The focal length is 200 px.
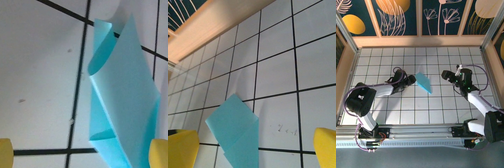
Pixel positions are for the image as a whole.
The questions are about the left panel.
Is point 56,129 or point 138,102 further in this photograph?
point 138,102

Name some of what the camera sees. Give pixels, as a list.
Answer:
- paper [123, 105]

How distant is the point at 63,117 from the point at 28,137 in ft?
0.09

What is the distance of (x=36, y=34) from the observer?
0.13 meters

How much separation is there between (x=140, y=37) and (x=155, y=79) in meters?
0.05

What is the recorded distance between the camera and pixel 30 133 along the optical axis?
4.92 inches

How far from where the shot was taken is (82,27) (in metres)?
0.15

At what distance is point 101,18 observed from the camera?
6.50 inches

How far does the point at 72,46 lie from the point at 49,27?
0.072 feet

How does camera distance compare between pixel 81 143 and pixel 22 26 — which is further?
pixel 81 143

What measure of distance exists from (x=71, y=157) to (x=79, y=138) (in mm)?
15

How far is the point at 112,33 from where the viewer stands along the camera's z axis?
0.565 feet

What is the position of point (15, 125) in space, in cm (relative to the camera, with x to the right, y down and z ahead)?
(-4.2, 2.5, 11.9)

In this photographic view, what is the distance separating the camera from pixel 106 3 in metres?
0.17

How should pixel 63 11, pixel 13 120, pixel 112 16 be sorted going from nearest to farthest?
pixel 13 120
pixel 63 11
pixel 112 16

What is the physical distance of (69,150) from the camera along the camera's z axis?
0.472 ft

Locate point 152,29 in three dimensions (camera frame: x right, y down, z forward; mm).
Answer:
(75, -60, 214)

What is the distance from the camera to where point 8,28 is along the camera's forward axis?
116 millimetres
